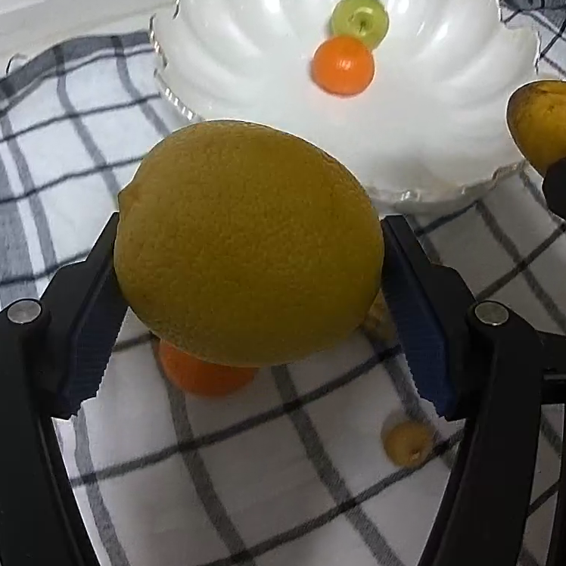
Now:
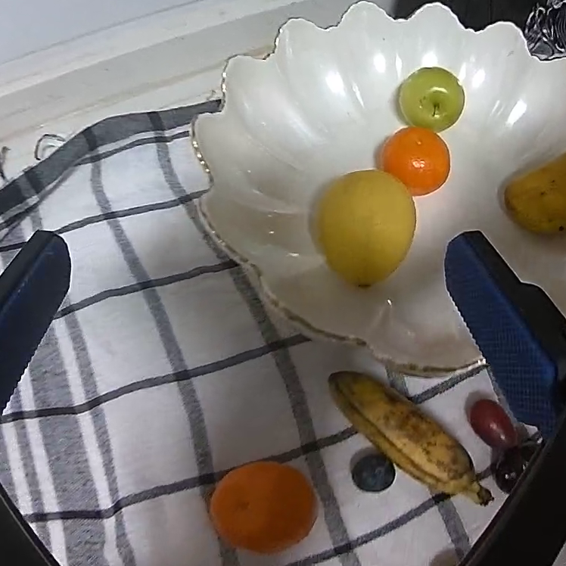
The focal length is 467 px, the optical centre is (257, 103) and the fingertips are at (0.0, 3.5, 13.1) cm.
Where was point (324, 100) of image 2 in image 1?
[264, 20]
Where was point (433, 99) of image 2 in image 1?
[360, 18]
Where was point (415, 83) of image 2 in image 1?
[345, 6]
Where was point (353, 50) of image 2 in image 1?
out of view
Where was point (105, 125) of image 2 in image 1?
[72, 44]
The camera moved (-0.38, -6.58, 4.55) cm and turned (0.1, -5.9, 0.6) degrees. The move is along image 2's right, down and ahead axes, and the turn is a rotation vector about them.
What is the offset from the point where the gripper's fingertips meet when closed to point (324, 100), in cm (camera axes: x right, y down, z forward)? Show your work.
In image 1: (264, 20)
Lens distortion: small
Corrected for the turn = (264, 20) rotated by (-0.1, 5.9, -0.6) degrees = (311, 20)
Shift in y = 20 - 100 = -80 px
Pixels from centre = 20 - 103 = -83 px
Depth = (focal length * move down - pixels from centre * move ahead) / shift = (467 * (-6.58) - (-83) * 4.55) / (-80) = (-3072.86 - (-377.65)) / (-80) = -2695.21 / (-80) = 33.7 cm
Right of the camera = (x - centre x) * depth / focal length = (324 - 257) * 33.7 / 467 = 4.8 cm
Down from the camera = (y - centre y) * depth / focal length = (100 - 103) * 33.7 / 467 = -0.2 cm
From the fingertips = (right, down, depth) - fingertips = (4.8, -0.2, 33.7) - (0.0, 3.5, 13.1) = (4.8, -3.7, 20.6) cm
Is that point where the fingertips would close? no
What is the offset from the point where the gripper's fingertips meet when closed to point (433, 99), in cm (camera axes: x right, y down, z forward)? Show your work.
In image 1: (360, 18)
Lens distortion: small
Corrected for the turn = (360, 18) rotated by (-0.1, 5.9, -0.6) degrees = (411, 15)
Shift in y = 15 - 99 = -84 px
Pixels from centre = 15 - 103 = -88 px
Depth = (focal length * move down - pixels from centre * move ahead) / shift = (467 * (-6.58) - (-88) * 4.55) / (-84) = (-3072.86 - (-400.4)) / (-84) = -2672.46 / (-84) = 31.8 cm
Right of the camera ≈ 12.6 cm
Down from the camera ≈ -0.3 cm
From the fingertips = (right, down, depth) - fingertips = (12.6, -0.3, 31.8) - (0.0, 3.5, 13.1) = (12.6, -3.8, 18.7) cm
Is that point where the fingertips would close? no
